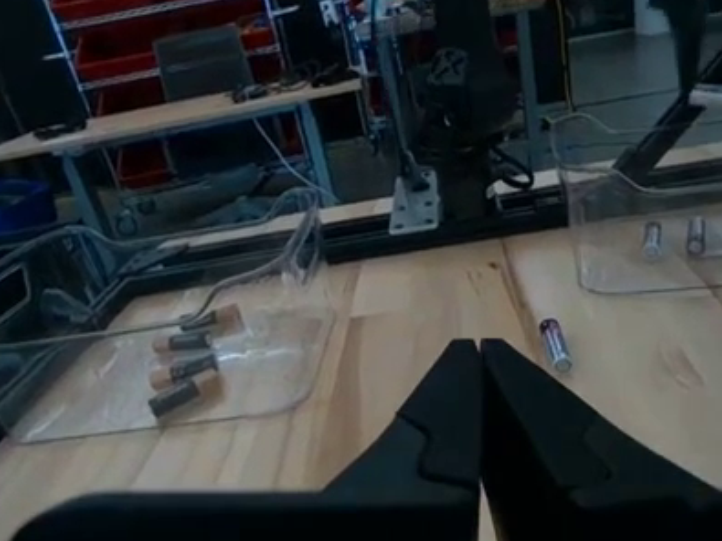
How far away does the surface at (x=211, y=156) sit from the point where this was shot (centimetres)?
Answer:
It's about 335 centimetres away.
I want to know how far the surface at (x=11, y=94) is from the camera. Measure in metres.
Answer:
The depth is 3.76 metres.
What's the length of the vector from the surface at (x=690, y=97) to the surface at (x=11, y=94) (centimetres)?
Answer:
Somewhere around 420 centimetres.
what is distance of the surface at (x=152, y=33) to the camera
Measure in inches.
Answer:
I'd estimate 136 inches.
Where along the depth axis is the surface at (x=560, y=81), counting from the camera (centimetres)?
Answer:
Roughly 347 centimetres from the viewpoint.
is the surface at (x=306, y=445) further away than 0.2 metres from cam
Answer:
yes
